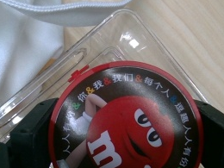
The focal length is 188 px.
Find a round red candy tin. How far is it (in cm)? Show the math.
Location: (125, 133)
Opposite edges: (49, 130), (201, 130)
Size in the image = 201 − 49 = 152 px
Actual size ≈ 6.2 cm
Distance = focal length × actual size / size in the image = 188 × 6.2 / 152 = 7.7 cm
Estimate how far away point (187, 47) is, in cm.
19.5
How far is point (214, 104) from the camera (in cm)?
19.6
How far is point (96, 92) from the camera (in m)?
0.07
